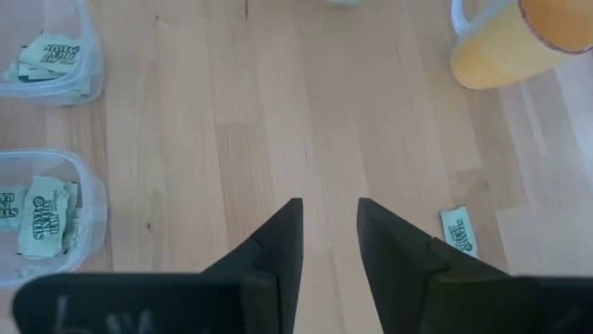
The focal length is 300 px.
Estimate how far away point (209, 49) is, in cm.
29.0
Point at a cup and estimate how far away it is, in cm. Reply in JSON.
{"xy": [525, 35], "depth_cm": 25.4}
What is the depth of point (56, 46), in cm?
24.8
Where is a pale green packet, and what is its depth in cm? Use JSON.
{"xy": [48, 195], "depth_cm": 22.6}
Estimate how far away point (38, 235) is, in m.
0.221
